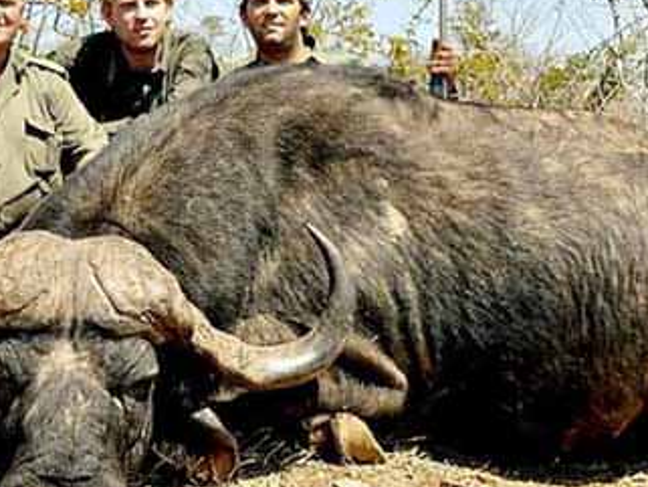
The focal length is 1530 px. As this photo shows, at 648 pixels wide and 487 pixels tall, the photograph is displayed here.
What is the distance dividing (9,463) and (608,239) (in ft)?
8.62

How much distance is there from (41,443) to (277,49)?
423 cm

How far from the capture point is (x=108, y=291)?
4948 millimetres

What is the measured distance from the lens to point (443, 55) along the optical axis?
10075 mm

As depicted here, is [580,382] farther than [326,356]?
Yes

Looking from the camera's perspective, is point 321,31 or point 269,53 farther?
point 321,31

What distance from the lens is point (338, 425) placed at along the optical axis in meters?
5.97

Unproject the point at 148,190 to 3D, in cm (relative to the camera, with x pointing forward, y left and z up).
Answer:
(574, 66, 20)

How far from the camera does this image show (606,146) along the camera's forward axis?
6.53m

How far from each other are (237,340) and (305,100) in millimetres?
1365

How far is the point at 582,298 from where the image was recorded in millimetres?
6160

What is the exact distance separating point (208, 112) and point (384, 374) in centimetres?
126

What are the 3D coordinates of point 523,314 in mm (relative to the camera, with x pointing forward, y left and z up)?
(6131, -804, -284)

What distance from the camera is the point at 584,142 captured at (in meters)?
6.52

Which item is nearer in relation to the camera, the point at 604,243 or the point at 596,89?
the point at 604,243

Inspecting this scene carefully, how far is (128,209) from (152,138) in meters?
0.41

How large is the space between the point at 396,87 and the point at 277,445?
5.25ft

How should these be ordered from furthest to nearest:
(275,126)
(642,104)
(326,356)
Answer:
(642,104) > (275,126) > (326,356)

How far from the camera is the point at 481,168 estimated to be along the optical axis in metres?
6.31

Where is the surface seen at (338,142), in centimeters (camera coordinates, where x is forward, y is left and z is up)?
(618, -6, 41)

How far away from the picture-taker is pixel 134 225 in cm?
562

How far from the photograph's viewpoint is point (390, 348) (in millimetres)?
6167

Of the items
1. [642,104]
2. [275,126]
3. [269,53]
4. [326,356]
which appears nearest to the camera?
[326,356]
